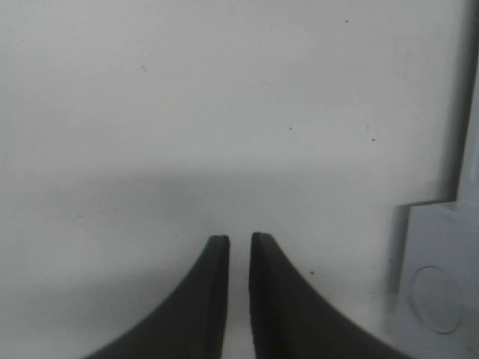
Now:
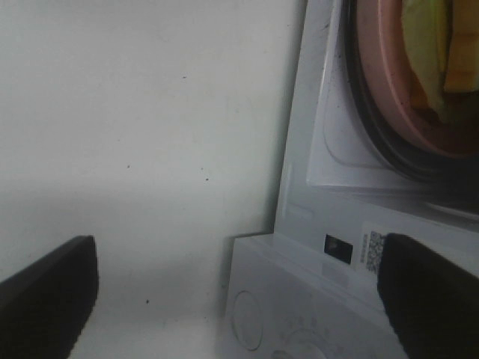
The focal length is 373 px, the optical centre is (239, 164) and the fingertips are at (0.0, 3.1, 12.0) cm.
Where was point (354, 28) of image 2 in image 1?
out of view
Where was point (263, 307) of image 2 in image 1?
[463, 286]
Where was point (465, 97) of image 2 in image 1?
out of view
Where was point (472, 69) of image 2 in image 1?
out of view
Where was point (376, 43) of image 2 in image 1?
out of view
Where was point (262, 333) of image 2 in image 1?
[461, 316]
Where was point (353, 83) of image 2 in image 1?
out of view
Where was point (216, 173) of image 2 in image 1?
[384, 133]
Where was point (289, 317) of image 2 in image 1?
out of view
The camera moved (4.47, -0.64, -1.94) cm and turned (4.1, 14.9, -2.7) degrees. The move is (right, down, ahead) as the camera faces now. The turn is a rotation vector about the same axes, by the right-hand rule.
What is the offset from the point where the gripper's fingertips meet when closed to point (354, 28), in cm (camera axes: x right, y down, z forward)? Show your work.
Same point in image 1: out of view, so can't triangulate
Estimated depth ~ 26.1 cm
Right of the camera = (x - centre x) * depth / focal length = (354 - 239) * 26.1 / 373 = 8.0 cm
Down from the camera = (y - centre y) * depth / focal length = (28 - 164) * 26.1 / 373 = -9.5 cm
Offset = (right, down, depth) - fingertips = (8.0, -9.5, 26.1) - (0.0, 3.1, 12.0) = (8.0, -12.6, 14.1) cm
Between the fingers? no
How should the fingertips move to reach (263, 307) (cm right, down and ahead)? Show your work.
Same point in image 1: (463, 286)
Lens distortion: small
Without the rotation = (463, 286) rotated by (-4.1, -14.9, 2.7) degrees = (345, 309)
Disparity in x = 345 - 263 = 82 px
Pixels from centre = 345 - 239 = 106 px
Depth = (focal length * move right - pixels from centre * move ahead) / disparity = (373 * 4.47 - 106 * (-1.94)) / 82 = (1667.31 - (-205.64)) / 82 = 1872.95 / 82 = 22.8 cm
Right of the camera = (x - centre x) * depth / focal length = (263 - 239) * 22.8 / 373 = 1.5 cm
Down from the camera = (y - centre y) * depth / focal length = (307 - 164) * 22.8 / 373 = 8.7 cm
Offset = (right, down, depth) - fingertips = (1.5, 8.7, 22.8) - (0.0, 3.1, 12.0) = (1.5, 5.6, 10.8) cm
Between the fingers? no
